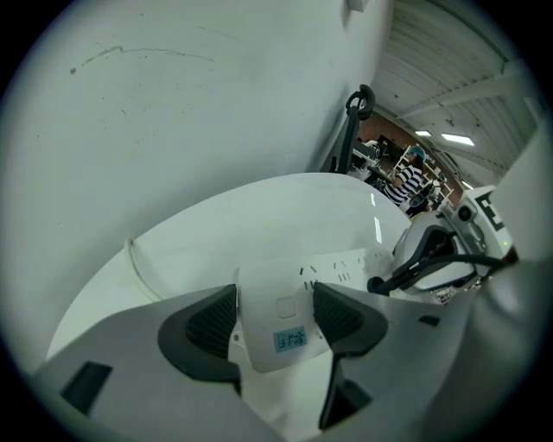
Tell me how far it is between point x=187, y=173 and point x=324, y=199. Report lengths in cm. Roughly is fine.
27 centimetres
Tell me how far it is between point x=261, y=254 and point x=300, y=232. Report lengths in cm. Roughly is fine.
8 centimetres
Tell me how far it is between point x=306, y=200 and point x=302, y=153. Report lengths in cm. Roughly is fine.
37 centimetres
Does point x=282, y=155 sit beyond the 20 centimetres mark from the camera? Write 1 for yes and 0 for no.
1
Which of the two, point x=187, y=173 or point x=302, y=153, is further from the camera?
point x=302, y=153
